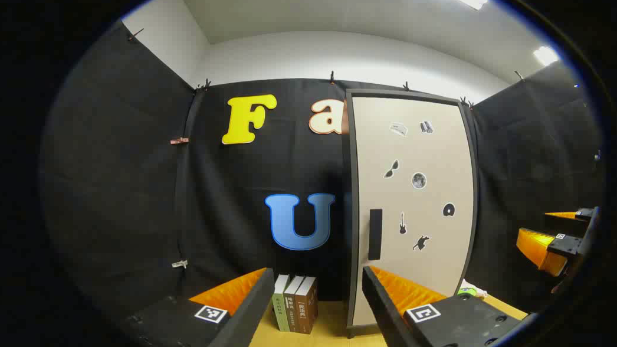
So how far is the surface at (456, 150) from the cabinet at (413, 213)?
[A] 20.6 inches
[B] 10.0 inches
[B]
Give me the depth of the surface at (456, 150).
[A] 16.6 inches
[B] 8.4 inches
[A]
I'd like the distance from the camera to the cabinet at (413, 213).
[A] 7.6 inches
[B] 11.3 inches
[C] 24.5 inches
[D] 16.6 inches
[D]
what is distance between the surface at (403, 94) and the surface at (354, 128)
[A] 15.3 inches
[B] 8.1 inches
[B]
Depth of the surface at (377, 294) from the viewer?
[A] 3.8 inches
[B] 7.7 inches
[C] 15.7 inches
[A]
